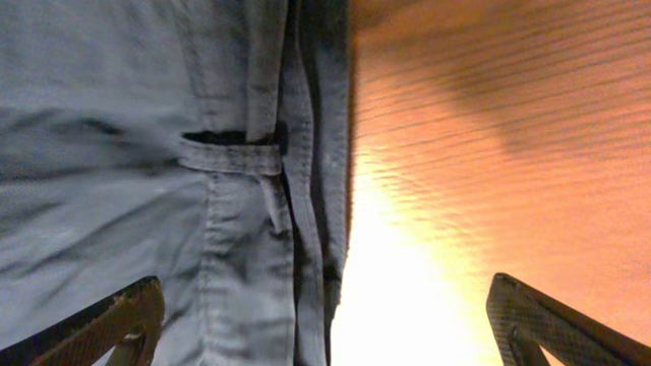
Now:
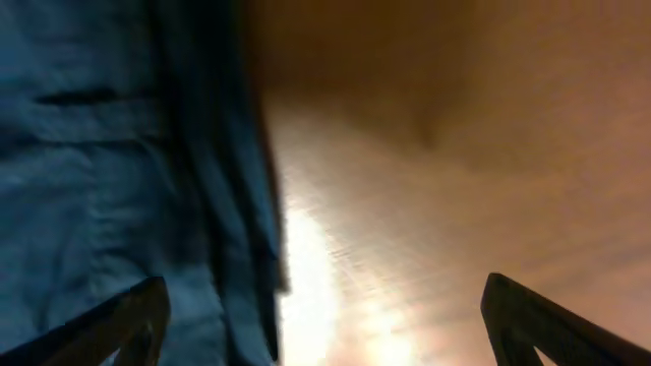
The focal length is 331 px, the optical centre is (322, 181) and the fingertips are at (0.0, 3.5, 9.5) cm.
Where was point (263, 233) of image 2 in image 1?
[334, 258]
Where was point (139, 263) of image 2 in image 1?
[235, 270]
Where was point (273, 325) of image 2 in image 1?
[328, 334]
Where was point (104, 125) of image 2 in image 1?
[232, 161]
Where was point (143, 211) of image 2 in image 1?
[246, 227]
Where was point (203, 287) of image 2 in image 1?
[284, 296]
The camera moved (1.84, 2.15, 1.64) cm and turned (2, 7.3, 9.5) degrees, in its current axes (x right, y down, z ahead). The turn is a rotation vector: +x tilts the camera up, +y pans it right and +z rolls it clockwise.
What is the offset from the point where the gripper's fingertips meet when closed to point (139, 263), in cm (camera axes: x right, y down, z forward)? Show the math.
Same point in image 1: (235, 270)
Lens distortion: small
Corrected for the turn = (235, 270) rotated by (-2, -7.3, -9.5) degrees = (205, 304)
Parallax in x = 205 − 139 = 66 px
Pixels from centre = 205 − 322 = -117 px
Depth = (focal length × move right − pixels from centre × move ahead) ÷ parallax = (331 × 1.84 − (-117) × 1.64) ÷ 66 = (609.04 − (-191.88)) ÷ 66 = 800.92 ÷ 66 = 12.1 cm
Right of the camera = (x − centre x) × depth ÷ focal length = (139 − 322) × 12.1 ÷ 331 = -6.7 cm
Down from the camera = (y − centre y) × depth ÷ focal length = (263 − 181) × 12.1 ÷ 331 = 3.0 cm
From the fingertips = (right, down, depth) − fingertips = (-6.7, 3.0, 12.1) − (0.0, 3.5, 9.5) = (-6.7, -0.5, 2.6) cm
Between the fingers? no
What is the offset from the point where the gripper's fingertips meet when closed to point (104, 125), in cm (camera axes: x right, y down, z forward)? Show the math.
Same point in image 1: (232, 161)
Lens distortion: small
Corrected for the turn = (232, 161) rotated by (-2, -7.3, -9.5) degrees = (184, 191)
Parallax in x = 184 − 104 = 80 px
Pixels from centre = 184 − 322 = -138 px
Depth = (focal length × move right − pixels from centre × move ahead) ÷ parallax = (331 × 1.84 − (-138) × 1.64) ÷ 80 = (609.04 − (-226.32)) ÷ 80 = 835.36 ÷ 80 = 10.4 cm
Right of the camera = (x − centre x) × depth ÷ focal length = (104 − 322) × 10.4 ÷ 331 = -6.8 cm
Down from the camera = (y − centre y) × depth ÷ focal length = (125 − 181) × 10.4 ÷ 331 = -1.8 cm
From the fingertips = (right, down, depth) − fingertips = (-6.8, -1.8, 10.4) − (0.0, 3.5, 9.5) = (-6.8, -5.3, 0.9) cm
Between the fingers? no
